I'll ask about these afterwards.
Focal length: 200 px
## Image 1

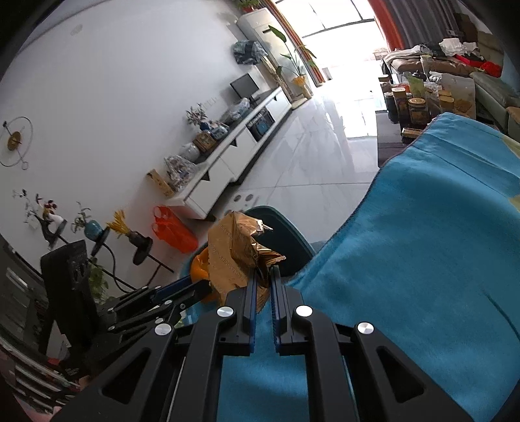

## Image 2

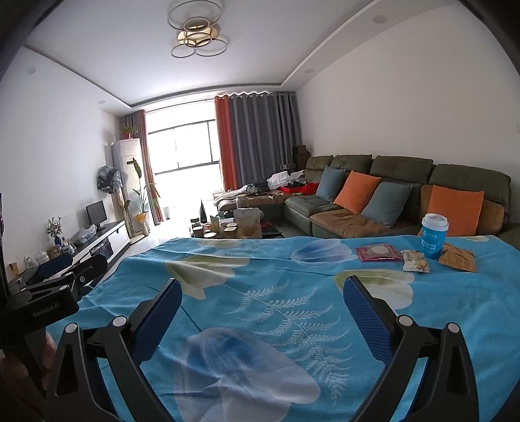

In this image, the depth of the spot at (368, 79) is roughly 164.3 cm.
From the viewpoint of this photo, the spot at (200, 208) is 179.6 cm away.
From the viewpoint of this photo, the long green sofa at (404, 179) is 136.8 cm away.
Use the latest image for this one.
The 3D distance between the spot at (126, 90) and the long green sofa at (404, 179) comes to 392.8 cm.
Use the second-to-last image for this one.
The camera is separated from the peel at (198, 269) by 17.9 cm.
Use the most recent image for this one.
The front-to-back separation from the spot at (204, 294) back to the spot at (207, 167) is 376.5 cm.
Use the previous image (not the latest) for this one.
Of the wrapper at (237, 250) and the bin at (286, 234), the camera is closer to the wrapper.
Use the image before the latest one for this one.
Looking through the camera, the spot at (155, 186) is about 161.9 cm away.
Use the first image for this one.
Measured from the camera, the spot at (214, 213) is 180.7 cm away.
